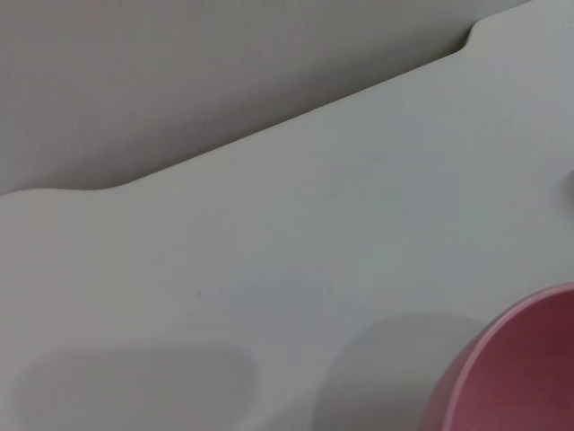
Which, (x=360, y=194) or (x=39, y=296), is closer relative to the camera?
(x=39, y=296)

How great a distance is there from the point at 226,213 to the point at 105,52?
10.9 cm

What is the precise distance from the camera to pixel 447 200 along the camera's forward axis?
0.352 meters

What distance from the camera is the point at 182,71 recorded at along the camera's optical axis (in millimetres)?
324

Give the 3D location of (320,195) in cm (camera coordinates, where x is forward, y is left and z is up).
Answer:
(34.2, -2.5, 1.4)

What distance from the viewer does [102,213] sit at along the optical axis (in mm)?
314

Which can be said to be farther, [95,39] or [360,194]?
[360,194]

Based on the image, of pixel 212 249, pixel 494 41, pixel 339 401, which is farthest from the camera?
pixel 494 41

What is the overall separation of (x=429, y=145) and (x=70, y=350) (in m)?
0.262

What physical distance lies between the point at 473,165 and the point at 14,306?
0.959 ft

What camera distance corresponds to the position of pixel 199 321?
0.281 metres

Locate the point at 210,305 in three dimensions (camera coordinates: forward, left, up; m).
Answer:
(0.286, 0.037, -0.046)

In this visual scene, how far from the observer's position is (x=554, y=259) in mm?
333

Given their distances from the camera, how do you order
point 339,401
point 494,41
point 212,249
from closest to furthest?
1. point 339,401
2. point 212,249
3. point 494,41

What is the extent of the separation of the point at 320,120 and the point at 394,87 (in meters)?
0.073

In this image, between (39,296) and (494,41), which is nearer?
(39,296)

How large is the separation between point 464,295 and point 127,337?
18.3cm

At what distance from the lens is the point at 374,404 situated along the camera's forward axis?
26.5cm

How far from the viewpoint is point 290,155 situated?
36.0 cm

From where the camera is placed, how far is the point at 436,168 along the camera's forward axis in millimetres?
368

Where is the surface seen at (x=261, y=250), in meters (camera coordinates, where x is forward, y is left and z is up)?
(0.312, 0.011, -0.018)

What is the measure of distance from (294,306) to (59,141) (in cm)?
16.0

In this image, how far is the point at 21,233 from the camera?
30.0cm
